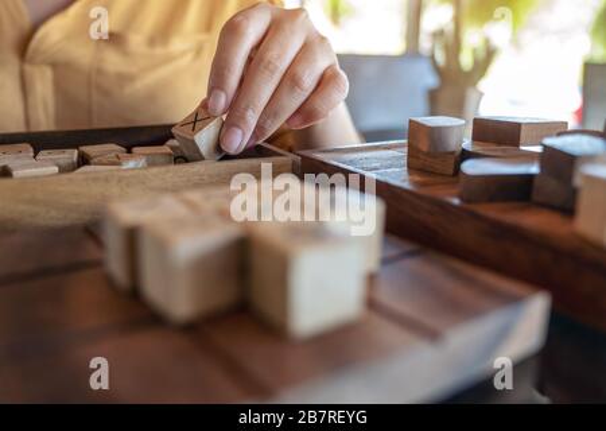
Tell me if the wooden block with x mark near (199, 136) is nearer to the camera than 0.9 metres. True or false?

True

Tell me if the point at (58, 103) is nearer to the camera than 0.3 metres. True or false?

False

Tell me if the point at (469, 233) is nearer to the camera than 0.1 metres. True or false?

False

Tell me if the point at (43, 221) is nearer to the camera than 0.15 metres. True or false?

False

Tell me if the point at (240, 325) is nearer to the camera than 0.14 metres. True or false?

False

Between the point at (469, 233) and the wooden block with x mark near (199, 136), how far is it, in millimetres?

144 millimetres

